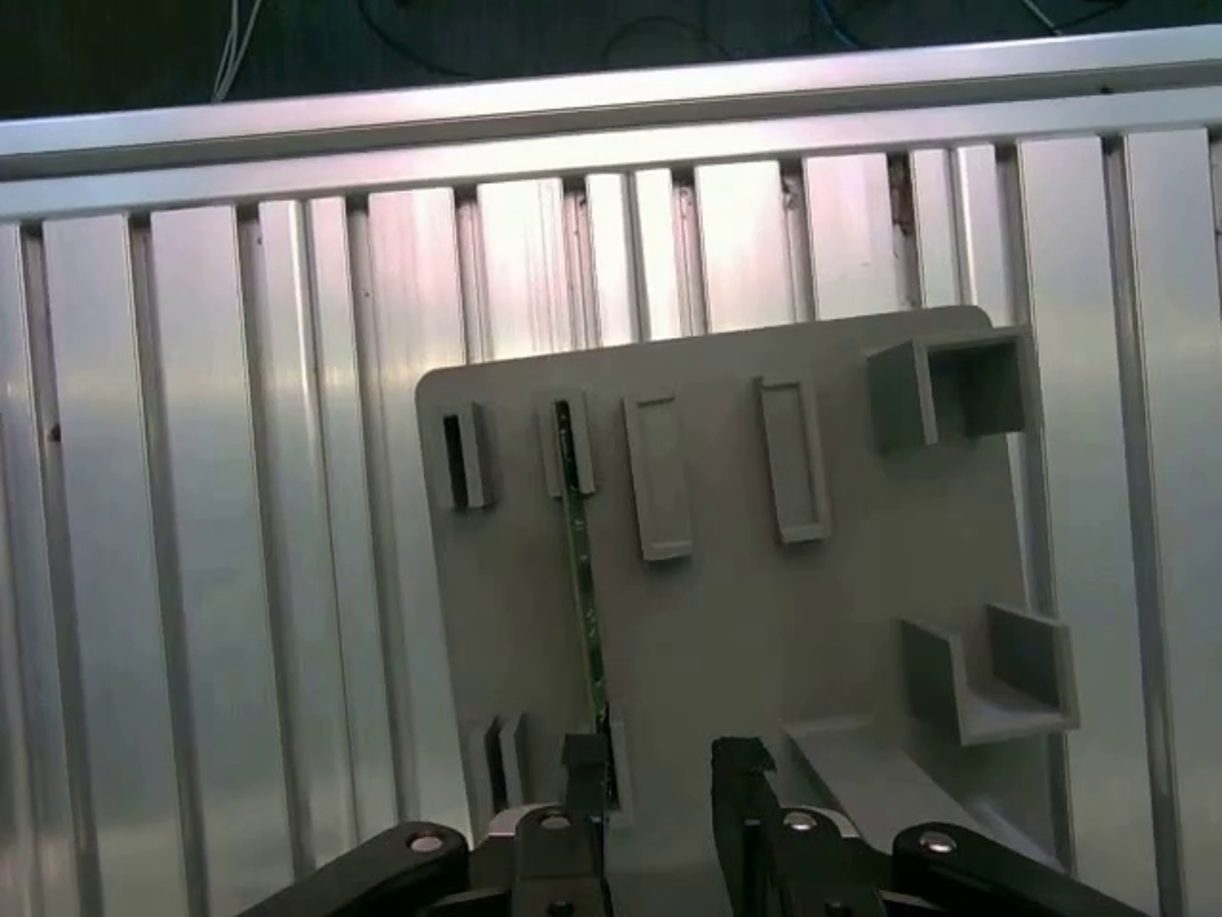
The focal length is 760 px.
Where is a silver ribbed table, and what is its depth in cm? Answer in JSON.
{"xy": [193, 537], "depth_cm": 27.4}
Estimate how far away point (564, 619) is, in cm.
26.7
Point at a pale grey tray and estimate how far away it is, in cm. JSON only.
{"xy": [764, 633], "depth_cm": 26.7}
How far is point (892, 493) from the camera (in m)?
0.27
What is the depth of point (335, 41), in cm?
110.4
